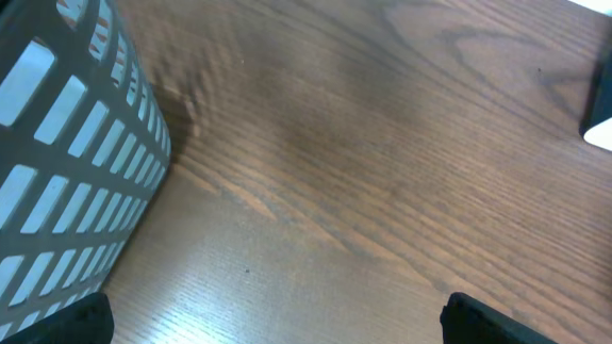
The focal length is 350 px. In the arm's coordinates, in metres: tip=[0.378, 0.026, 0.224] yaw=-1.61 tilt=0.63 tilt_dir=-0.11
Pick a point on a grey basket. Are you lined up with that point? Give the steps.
Grey basket: at (50, 138)
Going straight down, the gripper lands at: (258, 271)
Gap right in the image ≈ -0.080 m
Gap up in the image ≈ 0.056 m
Image right, in the arm's axes = (cos(yaw), sin(yaw)) = (cos(-1.61), sin(-1.61)) = (-0.039, -0.999)
Image up, in the arm's axes = (-sin(yaw), cos(yaw)) = (0.999, -0.039)
Move = gap right × image right + gap up × image up = -0.080 × (-0.039, -0.999) + 0.056 × (0.999, -0.039) = (0.059, 0.078) m
Target = tip + move = (0.378, 0.026) + (0.059, 0.078) = (0.437, 0.104) m
Distance to move = √(0.059² + 0.078²) = 0.098 m
Lined up (within 0.02 m)? 0.098 ≥ 0.02, so no
